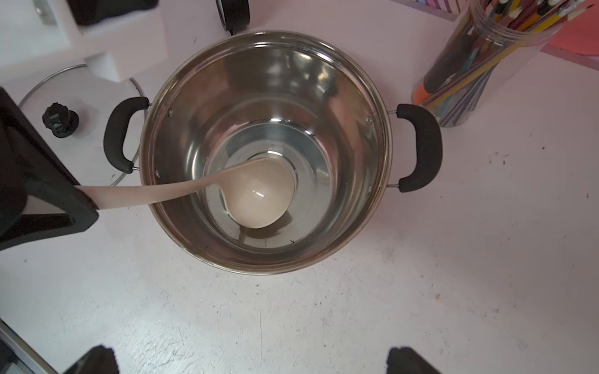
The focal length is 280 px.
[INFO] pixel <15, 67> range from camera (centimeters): 7.2
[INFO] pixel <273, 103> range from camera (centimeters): 41.4
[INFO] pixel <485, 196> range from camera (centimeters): 41.5
